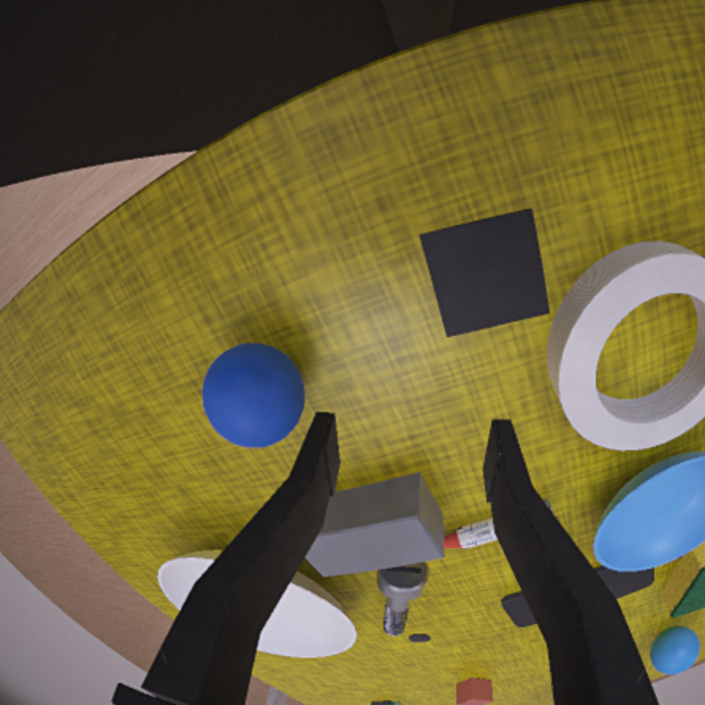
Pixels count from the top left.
**Which way to the block at <379, 528> from the tool tip, left or right?**
left

**Estimate the distance from the camera to the bolt at <403, 590>. Report lengths in mm. Roughly is fine. Number only.**
257

**what's the forward distance to the ball at <254, 395> from the fingertips along the tool axis
Report lengths in mm. Roughly is fine. Number only.**
35

**To aim at the bowl at <667, 510>, where should the TCP go, across and up or down, in mm? Roughly is fine.**
right by 196, down by 148

**Wrist camera view: which way, up or down, to aim the gripper at the roll of tape at <605, 306>?**
up

**With a tolerance of 20 millimetres, is the gripper pointed at the tile at <487, 271>? Write 1 for yes and 0 for no.**
0

